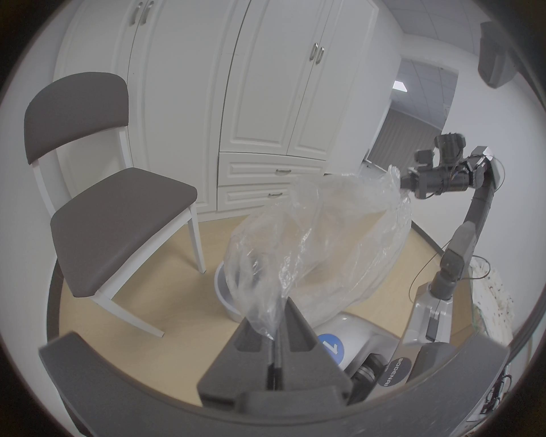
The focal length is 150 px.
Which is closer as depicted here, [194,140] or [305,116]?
[194,140]

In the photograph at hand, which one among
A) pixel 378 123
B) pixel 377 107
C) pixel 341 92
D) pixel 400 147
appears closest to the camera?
pixel 341 92

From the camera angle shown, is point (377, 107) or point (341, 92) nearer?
point (341, 92)

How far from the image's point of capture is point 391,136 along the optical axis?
14.668 ft

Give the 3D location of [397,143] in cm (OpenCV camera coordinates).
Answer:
(493.5, -298.8, 432.3)

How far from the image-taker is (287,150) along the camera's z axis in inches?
32.59

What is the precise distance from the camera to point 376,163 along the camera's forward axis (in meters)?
5.34

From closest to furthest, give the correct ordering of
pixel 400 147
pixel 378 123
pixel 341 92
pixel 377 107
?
1. pixel 341 92
2. pixel 377 107
3. pixel 378 123
4. pixel 400 147

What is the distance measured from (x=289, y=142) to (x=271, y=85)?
32.8 centimetres

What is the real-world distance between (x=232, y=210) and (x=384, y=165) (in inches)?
262.47

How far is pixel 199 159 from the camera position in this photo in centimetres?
62.3

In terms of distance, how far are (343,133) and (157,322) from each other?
2.41 m

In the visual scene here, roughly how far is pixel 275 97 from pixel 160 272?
3.240 feet

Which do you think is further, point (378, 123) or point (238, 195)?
point (378, 123)

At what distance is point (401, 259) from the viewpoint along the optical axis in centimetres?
102.5

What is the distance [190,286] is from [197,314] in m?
0.13

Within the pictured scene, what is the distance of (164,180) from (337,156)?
2.12 m

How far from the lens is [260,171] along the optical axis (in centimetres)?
82.4

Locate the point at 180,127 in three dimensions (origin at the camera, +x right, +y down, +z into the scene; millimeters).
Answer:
(-381, -378, 486)

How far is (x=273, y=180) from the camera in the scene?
2.995 feet

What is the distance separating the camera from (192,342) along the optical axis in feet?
1.31

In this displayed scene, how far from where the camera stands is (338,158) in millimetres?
1922

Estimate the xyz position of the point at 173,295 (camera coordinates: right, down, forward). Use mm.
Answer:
(-423, 324, 511)
